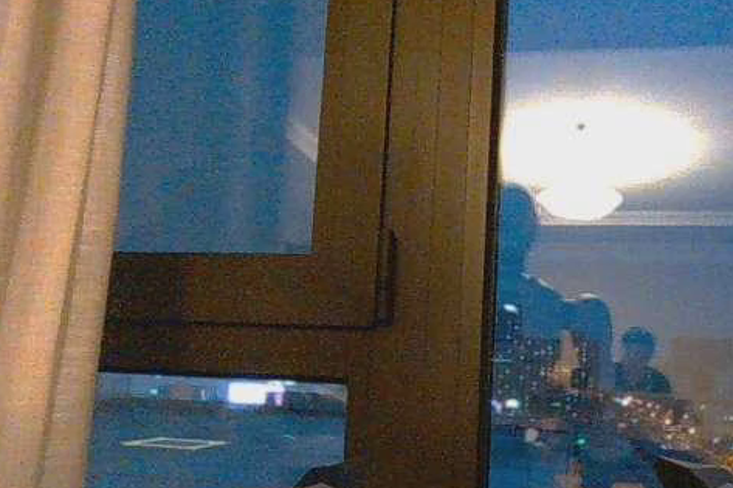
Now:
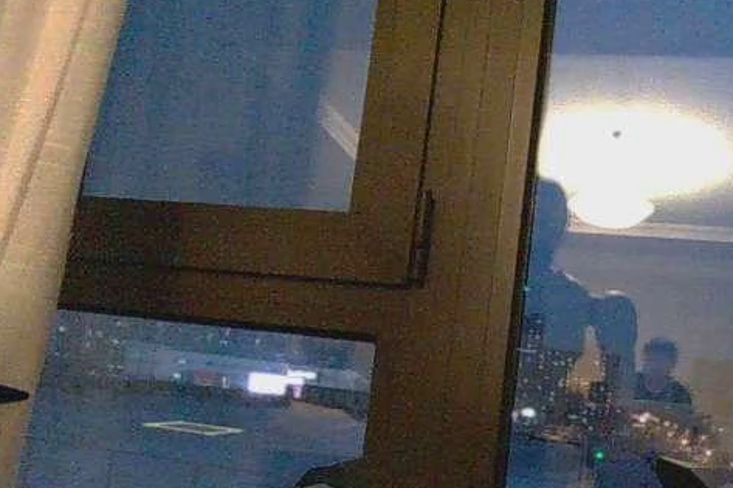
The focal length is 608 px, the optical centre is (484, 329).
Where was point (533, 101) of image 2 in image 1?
[495, 103]
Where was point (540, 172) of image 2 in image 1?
[508, 173]
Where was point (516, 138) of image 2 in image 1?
[481, 142]
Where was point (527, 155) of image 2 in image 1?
[494, 158]
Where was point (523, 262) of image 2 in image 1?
[499, 265]
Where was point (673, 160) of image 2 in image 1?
[638, 150]
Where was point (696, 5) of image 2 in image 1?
out of view
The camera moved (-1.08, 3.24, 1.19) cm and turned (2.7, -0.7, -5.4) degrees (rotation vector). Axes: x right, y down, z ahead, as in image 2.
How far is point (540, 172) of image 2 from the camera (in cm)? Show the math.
Match in image 1: (508, 173)
Lens distortion: small
With the camera's turn undone = (508, 173) rotated by (-2.7, 0.7, 5.4) degrees = (528, 206)
Disparity in y = 206 - 172 = 34 px
Pixels from centre = 206 - 329 = -123 px
Depth = (focal length × move down - pixels from centre × move ahead) / disparity = (608 × 3.24 - (-123) × 1.19) / 34 = (1969.92 - (-146.37)) / 34 = 2116.29 / 34 = 62.2 cm
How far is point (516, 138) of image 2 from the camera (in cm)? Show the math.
Match in image 1: (481, 142)
Lens distortion: small
With the camera's turn undone = (481, 142) rotated by (-2.7, 0.7, 5.4) degrees = (504, 174)
Disparity in y = 174 - 138 = 36 px
Pixels from centre = 174 - 329 = -155 px
Depth = (focal length × move down - pixels from centre × move ahead) / disparity = (608 × 3.24 - (-155) × 1.19) / 36 = (1969.92 - (-184.45)) / 36 = 2154.37 / 36 = 59.8 cm
